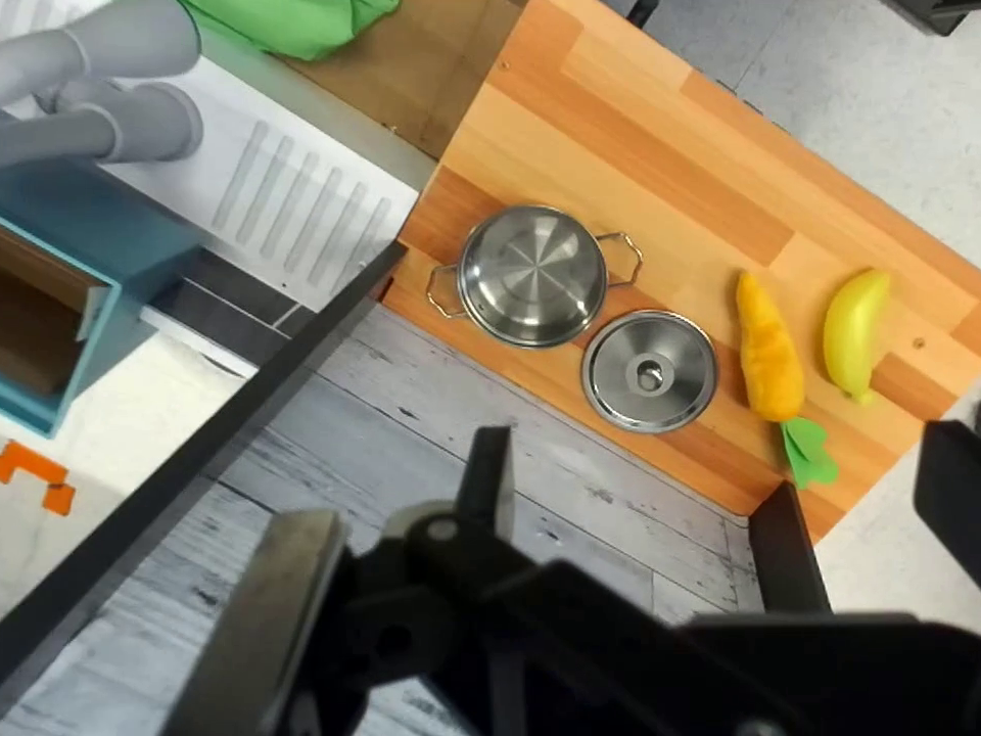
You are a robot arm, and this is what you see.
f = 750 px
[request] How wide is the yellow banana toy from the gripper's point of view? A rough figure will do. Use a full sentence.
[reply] The span of the yellow banana toy from edge to edge is 4 centimetres.
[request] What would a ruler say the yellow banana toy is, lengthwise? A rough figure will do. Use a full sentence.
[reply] Lengthwise, the yellow banana toy comes in at around 8 centimetres.
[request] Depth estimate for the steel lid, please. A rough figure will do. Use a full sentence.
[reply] The photo places the steel lid at a depth of 54 centimetres.
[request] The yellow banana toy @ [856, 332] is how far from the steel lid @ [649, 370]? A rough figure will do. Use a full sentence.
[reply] As the crow flies, the steel lid to the yellow banana toy is 14 centimetres.
